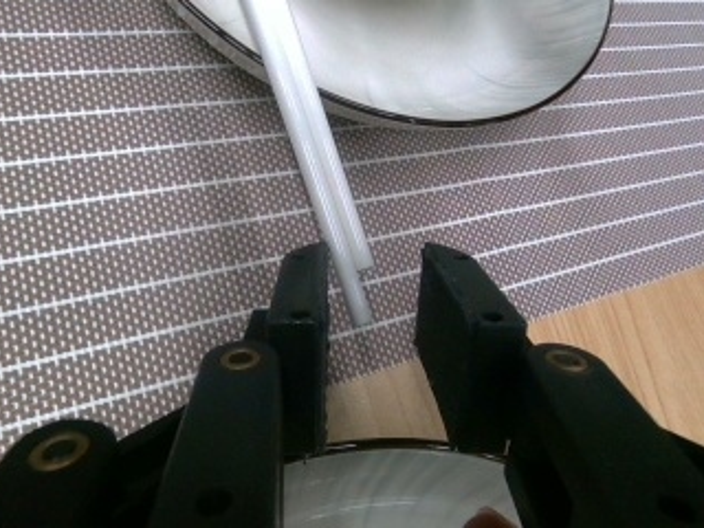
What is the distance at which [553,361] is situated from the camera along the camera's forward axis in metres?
0.071

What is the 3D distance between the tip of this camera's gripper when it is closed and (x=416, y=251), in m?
0.045

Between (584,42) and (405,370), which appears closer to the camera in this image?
(405,370)

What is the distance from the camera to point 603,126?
20.2 centimetres

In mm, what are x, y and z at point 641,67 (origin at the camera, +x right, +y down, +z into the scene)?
(131, -90, 223)

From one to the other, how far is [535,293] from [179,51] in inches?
5.45

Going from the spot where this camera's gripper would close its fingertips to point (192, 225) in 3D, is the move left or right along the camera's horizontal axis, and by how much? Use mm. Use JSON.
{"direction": "left", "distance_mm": 47}

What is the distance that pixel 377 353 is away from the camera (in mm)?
139

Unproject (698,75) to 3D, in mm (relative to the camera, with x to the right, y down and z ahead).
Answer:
(166, -90, 237)

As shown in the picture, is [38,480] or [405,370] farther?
[405,370]

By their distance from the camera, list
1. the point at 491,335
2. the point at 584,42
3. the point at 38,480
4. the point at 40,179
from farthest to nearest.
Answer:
the point at 584,42
the point at 40,179
the point at 491,335
the point at 38,480

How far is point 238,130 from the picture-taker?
0.465 feet

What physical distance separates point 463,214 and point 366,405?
0.236 ft

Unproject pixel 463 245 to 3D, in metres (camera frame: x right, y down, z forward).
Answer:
(0.037, -0.006, 0.161)

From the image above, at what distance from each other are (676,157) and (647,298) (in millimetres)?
72

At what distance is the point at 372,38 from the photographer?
0.162 m

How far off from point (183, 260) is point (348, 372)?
55mm

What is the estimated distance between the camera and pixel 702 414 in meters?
0.178

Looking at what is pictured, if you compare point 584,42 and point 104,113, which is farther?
point 584,42

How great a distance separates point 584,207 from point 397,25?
3.81 inches

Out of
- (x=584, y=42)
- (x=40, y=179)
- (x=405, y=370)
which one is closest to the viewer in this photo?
(x=40, y=179)

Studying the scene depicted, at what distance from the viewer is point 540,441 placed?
67 millimetres

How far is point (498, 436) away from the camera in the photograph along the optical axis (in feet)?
0.256

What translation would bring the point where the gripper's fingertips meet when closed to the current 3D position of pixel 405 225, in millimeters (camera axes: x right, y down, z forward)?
(14, -19, 42)

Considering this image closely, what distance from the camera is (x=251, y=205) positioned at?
137mm

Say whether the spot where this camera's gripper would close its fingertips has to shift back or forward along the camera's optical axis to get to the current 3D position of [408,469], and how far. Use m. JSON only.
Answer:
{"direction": "back", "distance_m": 0.034}

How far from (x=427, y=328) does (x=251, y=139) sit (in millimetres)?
82
